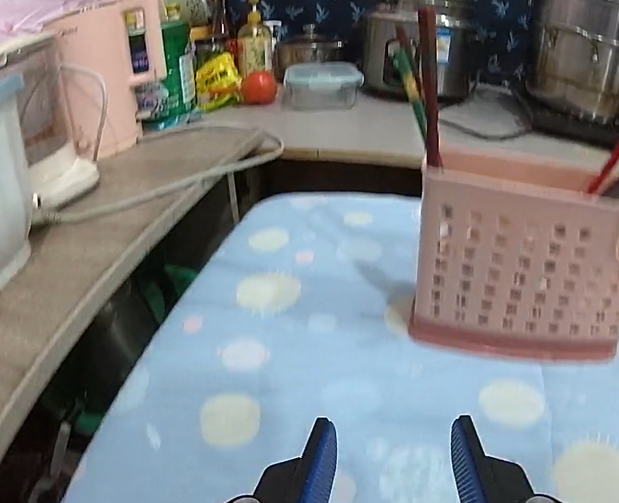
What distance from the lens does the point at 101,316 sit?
1.619ft

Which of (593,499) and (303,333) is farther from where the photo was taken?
(303,333)

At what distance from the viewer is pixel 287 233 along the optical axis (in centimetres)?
48.6

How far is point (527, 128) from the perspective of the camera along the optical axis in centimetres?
71.4

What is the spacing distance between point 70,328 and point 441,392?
0.285 metres

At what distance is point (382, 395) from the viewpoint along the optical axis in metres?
0.285

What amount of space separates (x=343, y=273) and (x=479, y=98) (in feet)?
2.434

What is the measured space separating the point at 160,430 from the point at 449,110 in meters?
0.771

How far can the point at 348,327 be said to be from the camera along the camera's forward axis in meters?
0.347

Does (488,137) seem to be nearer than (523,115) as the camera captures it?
Yes

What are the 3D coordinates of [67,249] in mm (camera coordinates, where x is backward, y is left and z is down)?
(-372, 244, -12)

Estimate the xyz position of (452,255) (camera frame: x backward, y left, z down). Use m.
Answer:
(-0.277, -0.098, 0.002)

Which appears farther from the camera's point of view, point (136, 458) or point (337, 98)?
point (337, 98)

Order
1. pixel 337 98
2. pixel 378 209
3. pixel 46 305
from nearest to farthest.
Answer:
pixel 46 305, pixel 378 209, pixel 337 98

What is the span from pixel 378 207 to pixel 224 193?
0.258 m

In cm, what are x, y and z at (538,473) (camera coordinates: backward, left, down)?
(-21.1, -14.4, 14.0)

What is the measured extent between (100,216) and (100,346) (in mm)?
185

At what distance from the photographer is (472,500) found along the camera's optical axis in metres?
0.078

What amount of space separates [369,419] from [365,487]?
0.053 meters

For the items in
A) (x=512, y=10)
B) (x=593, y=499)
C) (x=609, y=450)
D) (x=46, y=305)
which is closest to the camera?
(x=593, y=499)

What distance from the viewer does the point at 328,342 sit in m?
0.335

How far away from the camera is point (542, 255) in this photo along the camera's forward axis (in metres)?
0.249

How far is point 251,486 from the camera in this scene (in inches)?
9.19
